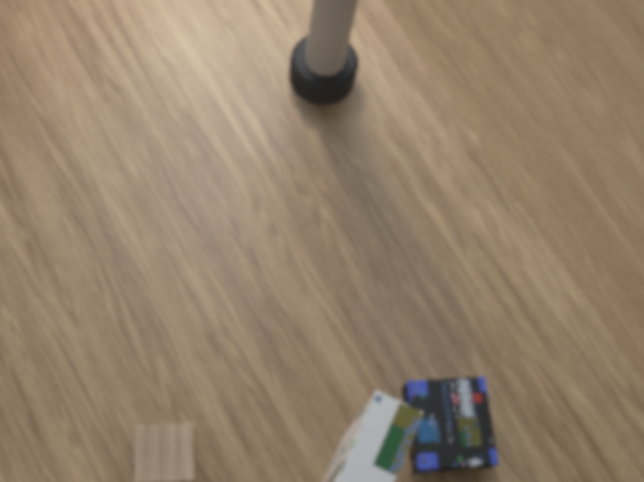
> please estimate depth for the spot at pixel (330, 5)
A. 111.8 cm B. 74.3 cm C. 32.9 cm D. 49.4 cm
B
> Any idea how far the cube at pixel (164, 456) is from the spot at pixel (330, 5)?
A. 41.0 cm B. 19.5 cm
A
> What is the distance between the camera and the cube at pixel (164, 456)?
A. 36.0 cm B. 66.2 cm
B
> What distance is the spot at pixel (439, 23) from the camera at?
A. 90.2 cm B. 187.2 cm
B
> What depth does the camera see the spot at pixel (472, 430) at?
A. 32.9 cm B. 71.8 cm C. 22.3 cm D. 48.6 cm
B
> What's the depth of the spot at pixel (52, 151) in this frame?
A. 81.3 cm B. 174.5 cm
A
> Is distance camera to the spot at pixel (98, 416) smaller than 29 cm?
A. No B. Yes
A
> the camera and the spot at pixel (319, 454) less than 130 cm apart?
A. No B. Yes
B
